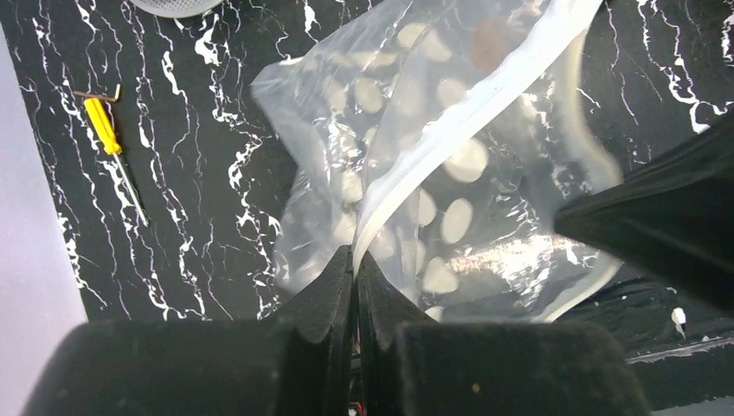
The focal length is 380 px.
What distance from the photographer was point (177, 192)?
1.455 ft

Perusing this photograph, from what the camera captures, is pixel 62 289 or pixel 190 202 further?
pixel 62 289

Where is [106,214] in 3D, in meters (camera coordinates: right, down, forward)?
(-0.316, 0.003, 0.460)

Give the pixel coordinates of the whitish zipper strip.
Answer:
[451, 130]

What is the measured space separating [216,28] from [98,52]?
0.157 metres

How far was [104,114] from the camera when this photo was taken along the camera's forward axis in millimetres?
441

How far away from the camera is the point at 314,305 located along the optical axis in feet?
0.288

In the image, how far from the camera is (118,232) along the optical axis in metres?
0.459

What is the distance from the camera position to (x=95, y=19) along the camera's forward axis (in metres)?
0.448

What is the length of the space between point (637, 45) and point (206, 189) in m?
0.476

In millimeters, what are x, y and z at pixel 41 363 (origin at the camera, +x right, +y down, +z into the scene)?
(-379, 180, 438)

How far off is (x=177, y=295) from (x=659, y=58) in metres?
0.574

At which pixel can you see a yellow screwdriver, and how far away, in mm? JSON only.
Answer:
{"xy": [110, 144], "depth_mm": 437}

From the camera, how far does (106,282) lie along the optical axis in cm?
46.5

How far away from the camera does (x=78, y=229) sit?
467 millimetres

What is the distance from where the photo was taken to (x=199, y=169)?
0.438 meters

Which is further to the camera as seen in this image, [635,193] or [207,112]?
[207,112]

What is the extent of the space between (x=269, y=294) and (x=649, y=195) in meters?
0.372

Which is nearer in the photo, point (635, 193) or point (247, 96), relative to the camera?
point (635, 193)
